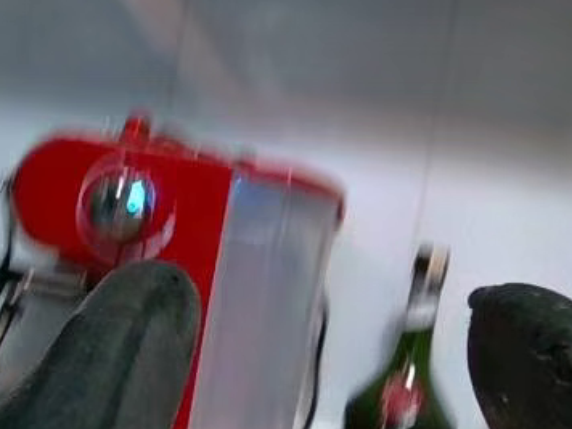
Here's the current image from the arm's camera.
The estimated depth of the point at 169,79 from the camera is 69.8cm.
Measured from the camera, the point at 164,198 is 45.3cm away.
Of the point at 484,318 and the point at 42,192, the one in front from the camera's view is the point at 484,318.
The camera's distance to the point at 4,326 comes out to 49.7cm.
